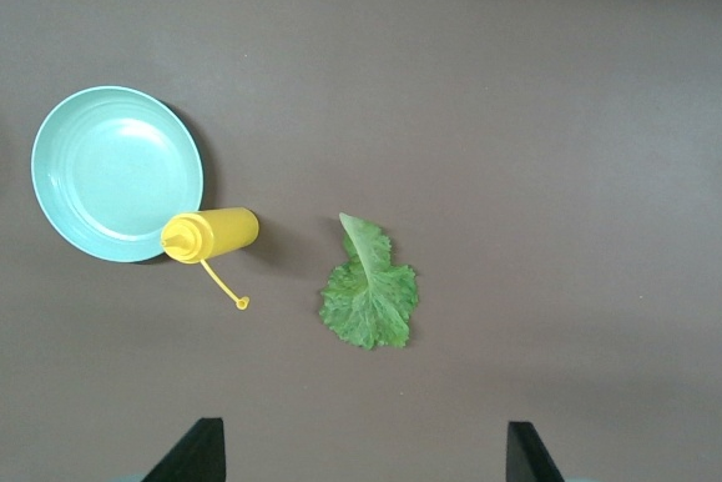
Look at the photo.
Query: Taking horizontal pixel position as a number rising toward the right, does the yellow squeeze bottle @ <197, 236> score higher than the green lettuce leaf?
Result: No.
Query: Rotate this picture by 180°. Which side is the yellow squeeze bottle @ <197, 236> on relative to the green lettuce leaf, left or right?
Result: Right.
